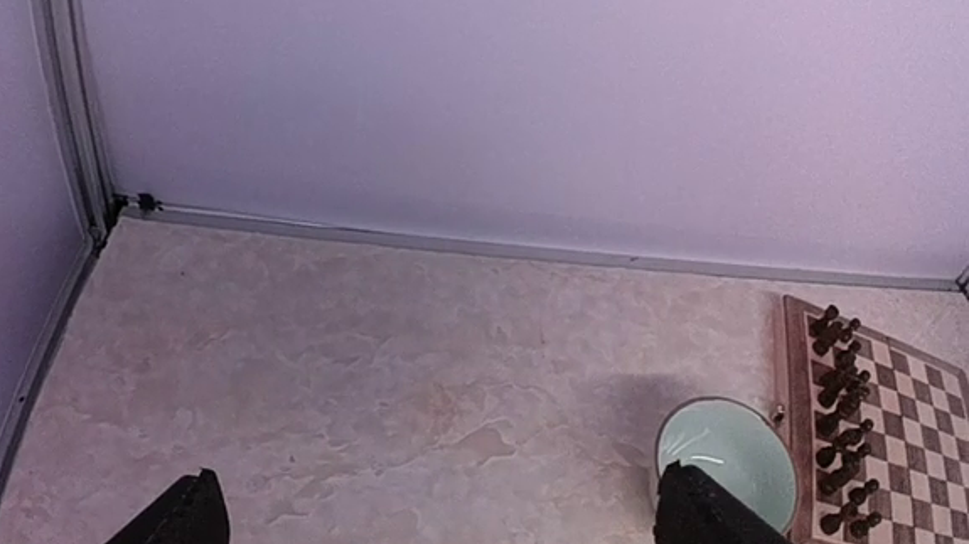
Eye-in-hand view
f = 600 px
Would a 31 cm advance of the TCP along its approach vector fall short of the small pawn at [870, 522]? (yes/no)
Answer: no
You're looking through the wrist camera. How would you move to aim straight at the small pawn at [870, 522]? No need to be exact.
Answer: 33 cm to the right; 27 cm down
